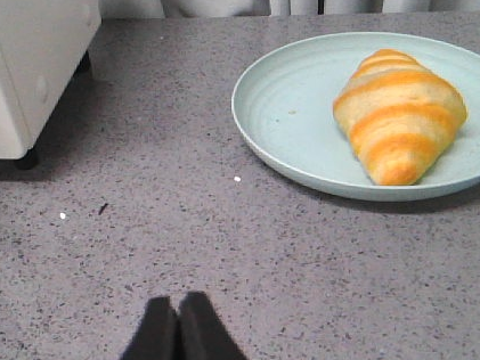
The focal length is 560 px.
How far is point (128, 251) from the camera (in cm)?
34.4
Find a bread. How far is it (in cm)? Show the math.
Pixel: (398, 112)
Opposite edges: (350, 78), (438, 156)
Apparent size = sqrt((438 - 350)^2 + (156 - 78)^2) = 118 px
Real size: about 8.1 cm
Distance from the camera = focal length * real size / apparent size = 560 * 8.1 / 118 = 38.4 cm
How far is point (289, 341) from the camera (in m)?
0.285
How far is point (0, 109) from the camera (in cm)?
35.4
